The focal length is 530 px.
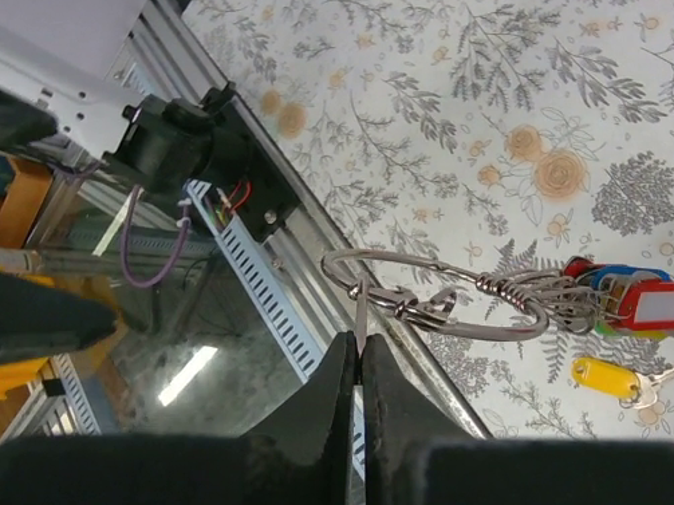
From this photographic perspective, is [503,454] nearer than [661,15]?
Yes

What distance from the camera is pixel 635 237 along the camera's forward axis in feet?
1.24

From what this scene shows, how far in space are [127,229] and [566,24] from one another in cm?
56.8

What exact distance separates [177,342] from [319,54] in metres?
0.38

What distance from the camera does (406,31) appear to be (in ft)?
1.66

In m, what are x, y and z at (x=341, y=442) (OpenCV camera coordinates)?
(0.001, 0.027, 0.073)

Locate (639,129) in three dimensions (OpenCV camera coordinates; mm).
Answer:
(227, -93, 384)

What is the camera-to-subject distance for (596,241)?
1.293 ft

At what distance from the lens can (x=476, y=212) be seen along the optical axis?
0.45m

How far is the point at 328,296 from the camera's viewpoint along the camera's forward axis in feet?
1.75

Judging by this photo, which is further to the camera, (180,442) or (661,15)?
(661,15)

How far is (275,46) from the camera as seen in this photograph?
1.966ft

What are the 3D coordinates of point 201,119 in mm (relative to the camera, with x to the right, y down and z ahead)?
(-127, -125, 507)

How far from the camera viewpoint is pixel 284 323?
1.837 ft

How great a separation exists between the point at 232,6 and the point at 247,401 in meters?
0.47

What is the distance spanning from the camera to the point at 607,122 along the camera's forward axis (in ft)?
1.30

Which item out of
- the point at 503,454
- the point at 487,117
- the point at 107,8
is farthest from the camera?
the point at 107,8

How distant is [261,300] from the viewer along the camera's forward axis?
580 mm

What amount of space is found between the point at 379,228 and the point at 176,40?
40.2 cm

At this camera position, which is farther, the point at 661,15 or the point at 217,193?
the point at 217,193

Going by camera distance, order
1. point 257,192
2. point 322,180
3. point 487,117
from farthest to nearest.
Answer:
1. point 257,192
2. point 322,180
3. point 487,117

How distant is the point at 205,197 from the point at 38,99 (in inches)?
8.79

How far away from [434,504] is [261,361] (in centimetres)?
56.1
